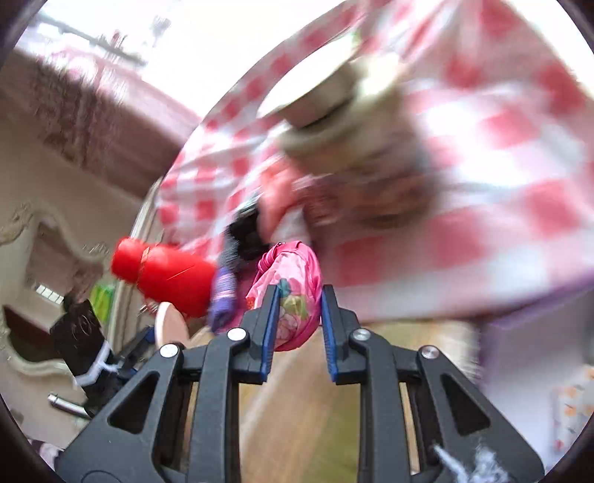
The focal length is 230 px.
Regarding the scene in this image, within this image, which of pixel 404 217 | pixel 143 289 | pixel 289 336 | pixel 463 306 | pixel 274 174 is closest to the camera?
pixel 289 336

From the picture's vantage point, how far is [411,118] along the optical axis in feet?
0.506

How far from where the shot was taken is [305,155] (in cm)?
17.7

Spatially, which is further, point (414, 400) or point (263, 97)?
point (263, 97)

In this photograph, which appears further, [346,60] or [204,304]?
[204,304]

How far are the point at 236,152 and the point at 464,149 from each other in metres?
0.558

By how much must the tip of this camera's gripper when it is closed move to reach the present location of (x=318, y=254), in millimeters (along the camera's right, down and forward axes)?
(22, -6, 167)

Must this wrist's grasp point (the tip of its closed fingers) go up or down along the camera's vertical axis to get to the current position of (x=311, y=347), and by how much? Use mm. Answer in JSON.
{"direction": "down", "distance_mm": 78}

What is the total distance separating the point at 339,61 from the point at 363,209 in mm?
145

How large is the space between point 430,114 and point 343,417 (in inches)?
14.07

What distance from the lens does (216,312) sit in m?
0.304

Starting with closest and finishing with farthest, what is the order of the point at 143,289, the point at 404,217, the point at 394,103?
the point at 394,103 < the point at 404,217 < the point at 143,289

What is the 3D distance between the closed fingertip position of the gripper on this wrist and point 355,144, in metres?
0.107

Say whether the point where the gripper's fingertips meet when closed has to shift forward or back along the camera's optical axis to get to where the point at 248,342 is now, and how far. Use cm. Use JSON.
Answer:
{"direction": "back", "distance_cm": 5.3}

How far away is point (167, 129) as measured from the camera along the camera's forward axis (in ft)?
2.011

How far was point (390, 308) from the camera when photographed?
0.204m

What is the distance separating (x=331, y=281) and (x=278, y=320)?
174 mm

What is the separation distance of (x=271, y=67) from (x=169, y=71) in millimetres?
407

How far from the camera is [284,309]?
10.7 centimetres

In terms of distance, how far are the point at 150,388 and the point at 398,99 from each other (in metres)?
0.207

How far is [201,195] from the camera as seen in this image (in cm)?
58.7

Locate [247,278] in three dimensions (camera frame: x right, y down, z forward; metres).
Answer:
(-0.089, 0.080, 0.369)

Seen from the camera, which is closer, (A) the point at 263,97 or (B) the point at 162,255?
(B) the point at 162,255

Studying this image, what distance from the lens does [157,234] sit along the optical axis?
63.0cm

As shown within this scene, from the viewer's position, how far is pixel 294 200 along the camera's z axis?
25.3 centimetres

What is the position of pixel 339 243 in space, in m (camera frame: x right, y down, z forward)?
(0.048, 0.016, 0.280)

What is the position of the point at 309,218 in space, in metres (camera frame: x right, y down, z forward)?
(0.009, -0.014, 0.252)
